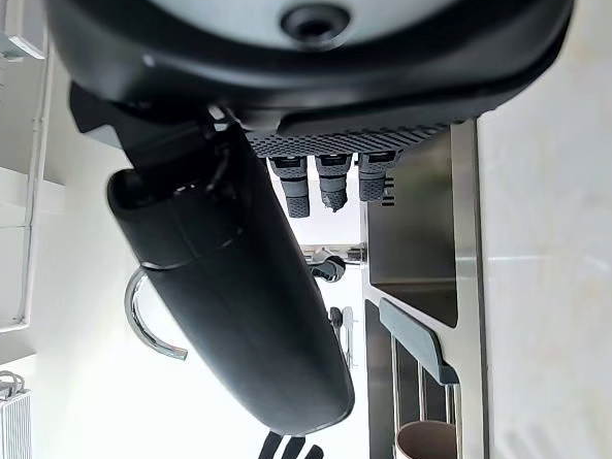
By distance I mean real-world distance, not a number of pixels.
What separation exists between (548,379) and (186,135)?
15.8 cm

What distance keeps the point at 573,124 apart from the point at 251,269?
4.96 inches

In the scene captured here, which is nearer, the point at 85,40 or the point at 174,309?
the point at 85,40

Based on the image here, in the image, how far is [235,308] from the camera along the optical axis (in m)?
0.06

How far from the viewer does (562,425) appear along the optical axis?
118mm

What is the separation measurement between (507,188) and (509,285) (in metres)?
0.05

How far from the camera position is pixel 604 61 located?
0.10 meters

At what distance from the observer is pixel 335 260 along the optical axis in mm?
485

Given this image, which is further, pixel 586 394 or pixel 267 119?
pixel 586 394

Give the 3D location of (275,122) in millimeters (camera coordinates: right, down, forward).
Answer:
(-6, -21, 60)

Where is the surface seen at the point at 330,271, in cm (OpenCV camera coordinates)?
(3.7, 6.6, 48.1)

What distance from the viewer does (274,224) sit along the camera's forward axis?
0.06 metres

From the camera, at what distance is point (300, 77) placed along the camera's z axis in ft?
0.16

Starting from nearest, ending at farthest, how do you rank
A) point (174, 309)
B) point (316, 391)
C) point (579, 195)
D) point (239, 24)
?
point (239, 24), point (174, 309), point (316, 391), point (579, 195)

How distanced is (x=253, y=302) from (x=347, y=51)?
48 millimetres

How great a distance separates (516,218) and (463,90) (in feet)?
0.39

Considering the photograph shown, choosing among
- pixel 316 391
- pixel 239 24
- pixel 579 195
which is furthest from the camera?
pixel 579 195

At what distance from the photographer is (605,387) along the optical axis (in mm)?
100

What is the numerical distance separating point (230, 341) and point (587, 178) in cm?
12.5

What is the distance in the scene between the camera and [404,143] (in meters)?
0.09

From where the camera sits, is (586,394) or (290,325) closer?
(290,325)

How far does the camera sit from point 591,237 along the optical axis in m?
0.11

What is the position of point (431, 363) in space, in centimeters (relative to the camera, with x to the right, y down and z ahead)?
(9.6, 10.3, 23.9)
